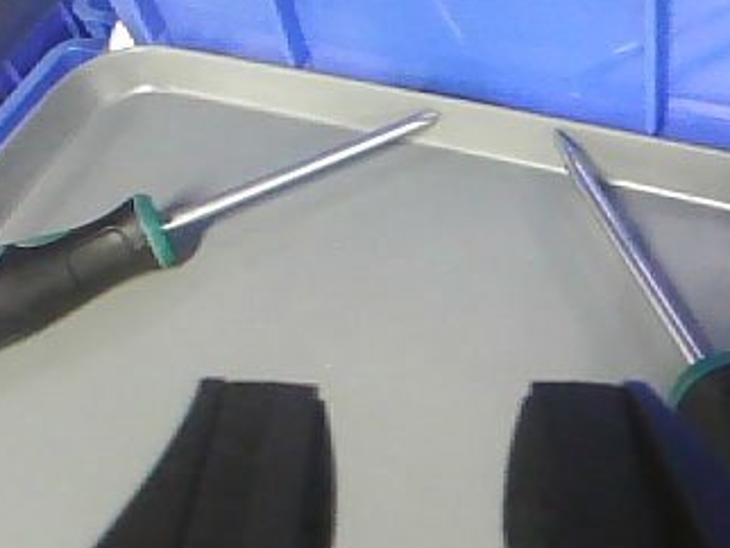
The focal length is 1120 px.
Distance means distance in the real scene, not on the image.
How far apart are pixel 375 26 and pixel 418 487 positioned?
0.520ft

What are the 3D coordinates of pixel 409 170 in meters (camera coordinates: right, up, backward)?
(0.015, 0.036, -0.388)

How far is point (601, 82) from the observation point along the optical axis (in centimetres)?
35.7

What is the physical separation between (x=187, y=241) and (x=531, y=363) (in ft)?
0.423

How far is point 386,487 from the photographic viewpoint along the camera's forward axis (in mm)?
322

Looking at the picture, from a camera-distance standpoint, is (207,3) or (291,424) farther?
(207,3)

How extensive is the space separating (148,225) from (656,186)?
0.165 metres

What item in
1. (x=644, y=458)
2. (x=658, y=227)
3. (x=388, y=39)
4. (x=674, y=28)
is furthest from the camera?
(x=388, y=39)

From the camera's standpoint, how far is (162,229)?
0.369m

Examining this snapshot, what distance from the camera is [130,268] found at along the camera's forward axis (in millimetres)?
374

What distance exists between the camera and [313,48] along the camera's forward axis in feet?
1.334

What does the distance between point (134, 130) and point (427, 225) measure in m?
0.128

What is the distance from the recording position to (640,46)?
13.26 inches

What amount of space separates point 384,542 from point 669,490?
0.723 ft

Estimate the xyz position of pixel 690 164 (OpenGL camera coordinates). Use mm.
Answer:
(104, 35, -353)

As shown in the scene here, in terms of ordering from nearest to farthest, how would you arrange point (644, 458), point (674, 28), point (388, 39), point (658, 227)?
point (644, 458)
point (674, 28)
point (658, 227)
point (388, 39)

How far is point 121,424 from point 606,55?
18.8 cm

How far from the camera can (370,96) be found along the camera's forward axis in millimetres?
399

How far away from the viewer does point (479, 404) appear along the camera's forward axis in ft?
1.085

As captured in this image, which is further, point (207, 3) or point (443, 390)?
point (207, 3)

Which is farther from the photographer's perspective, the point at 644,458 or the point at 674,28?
the point at 674,28

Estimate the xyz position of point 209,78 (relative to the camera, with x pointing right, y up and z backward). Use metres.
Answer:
(-0.060, 0.075, -0.429)

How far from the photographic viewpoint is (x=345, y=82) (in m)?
0.401
